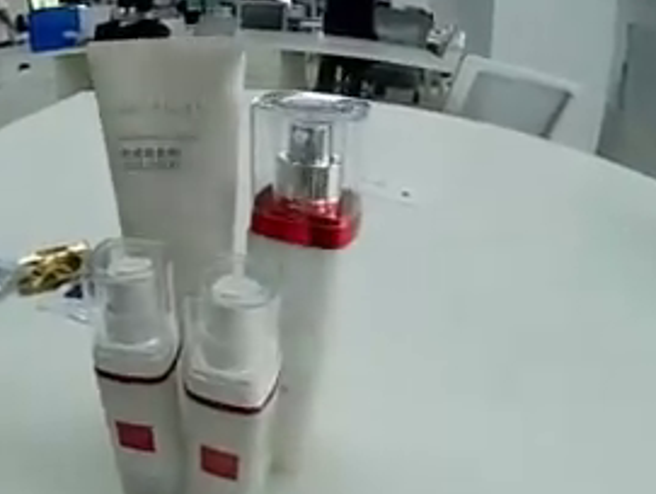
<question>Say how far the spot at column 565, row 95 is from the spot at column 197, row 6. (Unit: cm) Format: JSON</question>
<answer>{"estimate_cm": 471.8}</answer>
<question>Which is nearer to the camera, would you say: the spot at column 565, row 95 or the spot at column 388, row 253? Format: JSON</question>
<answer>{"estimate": "spot at column 388, row 253"}</answer>
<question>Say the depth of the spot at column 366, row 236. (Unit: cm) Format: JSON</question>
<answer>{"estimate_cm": 48.3}</answer>
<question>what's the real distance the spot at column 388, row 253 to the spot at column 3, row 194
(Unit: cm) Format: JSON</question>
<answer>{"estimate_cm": 44.4}</answer>
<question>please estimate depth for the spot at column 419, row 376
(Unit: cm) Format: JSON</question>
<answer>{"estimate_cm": 31.2}</answer>
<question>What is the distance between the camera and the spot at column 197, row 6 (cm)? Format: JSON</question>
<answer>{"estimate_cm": 499.9}</answer>
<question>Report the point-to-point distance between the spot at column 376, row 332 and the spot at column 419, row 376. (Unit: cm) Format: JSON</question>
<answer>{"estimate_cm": 4.9}</answer>
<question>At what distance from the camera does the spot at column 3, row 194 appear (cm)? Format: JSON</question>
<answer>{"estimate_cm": 52.5}</answer>
